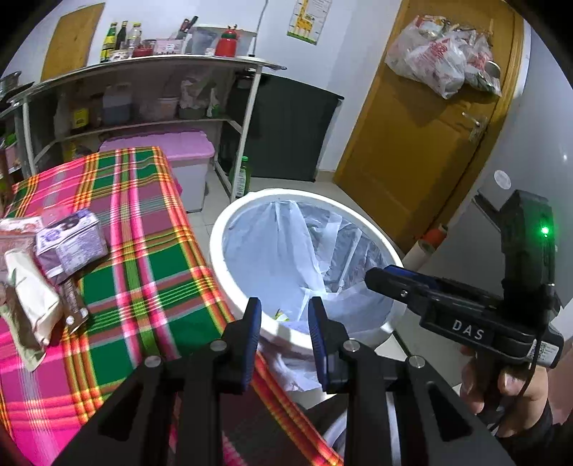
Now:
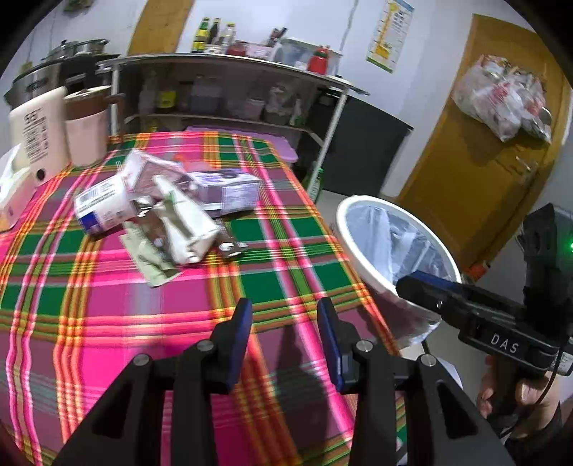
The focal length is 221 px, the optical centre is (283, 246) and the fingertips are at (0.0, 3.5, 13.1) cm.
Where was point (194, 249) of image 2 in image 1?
[40, 332]
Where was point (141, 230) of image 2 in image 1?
[12, 313]
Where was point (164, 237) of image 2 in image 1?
[21, 321]
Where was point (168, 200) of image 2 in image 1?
[11, 283]
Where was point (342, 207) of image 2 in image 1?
[225, 215]
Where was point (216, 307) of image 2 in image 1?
[75, 390]
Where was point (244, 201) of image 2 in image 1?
[84, 254]
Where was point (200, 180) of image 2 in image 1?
[41, 243]
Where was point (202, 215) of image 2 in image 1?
[44, 288]
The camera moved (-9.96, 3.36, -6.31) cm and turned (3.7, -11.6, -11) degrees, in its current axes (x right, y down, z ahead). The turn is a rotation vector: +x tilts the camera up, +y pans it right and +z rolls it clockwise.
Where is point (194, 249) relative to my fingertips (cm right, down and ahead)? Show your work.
Match in image 1: (40, 332)
Lens distortion: too large to triangulate
Depth by eye ≈ 16.8 cm
Right of the camera ≈ -7.1 cm
Down from the camera ≈ 0.2 cm
Offset = (right, down, depth) − fingertips = (-7.1, 0.2, 16.8) − (0.0, 3.5, 13.1) = (-7.1, -3.3, 3.7) cm
If I closed now, would that point be between the fingertips? no
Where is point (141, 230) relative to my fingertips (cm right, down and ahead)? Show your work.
Match in image 1: (12, 313)
Lens distortion: too large to triangulate
Depth by eye ≈ 17.2 cm
Right of the camera ≈ -13.0 cm
Down from the camera ≈ -1.5 cm
Offset = (right, down, depth) − fingertips = (-13.0, -1.5, 17.2) − (0.0, 3.5, 13.1) = (-13.0, -5.0, 4.1) cm
If I closed now, would that point be between the fingertips? no
